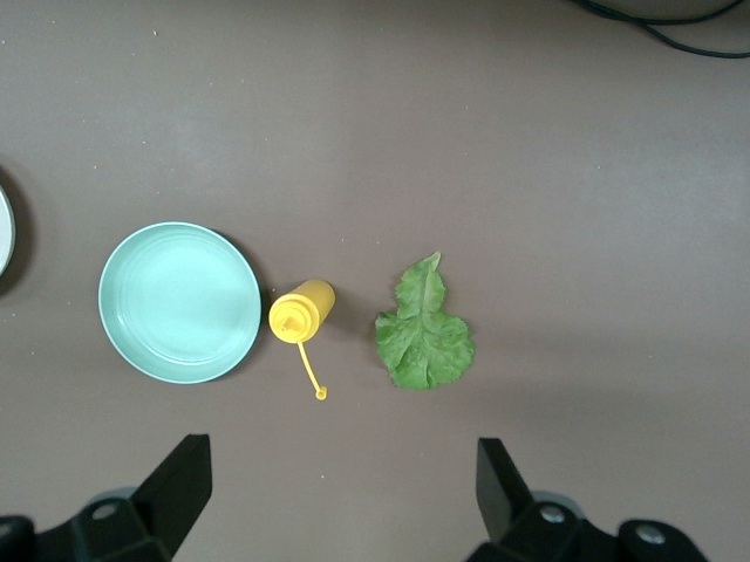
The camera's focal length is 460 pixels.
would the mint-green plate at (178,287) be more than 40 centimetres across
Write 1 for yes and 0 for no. 0
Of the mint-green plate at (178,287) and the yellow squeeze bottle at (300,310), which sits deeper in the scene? mint-green plate
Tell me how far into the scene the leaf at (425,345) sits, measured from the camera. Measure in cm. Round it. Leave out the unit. 56
